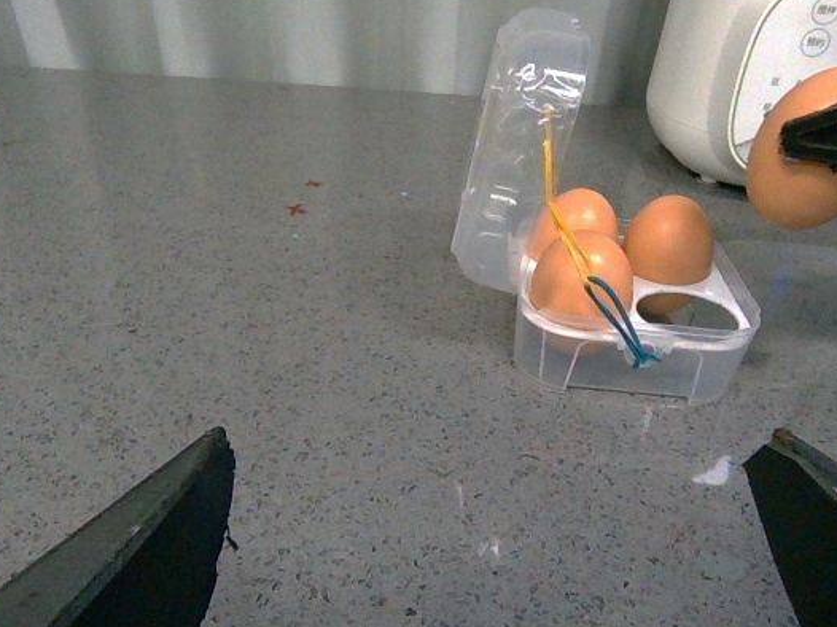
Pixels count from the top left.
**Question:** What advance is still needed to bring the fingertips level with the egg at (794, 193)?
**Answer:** Close to 15.4 cm.

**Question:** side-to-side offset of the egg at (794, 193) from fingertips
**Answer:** 12.8 cm to the right, more or less.

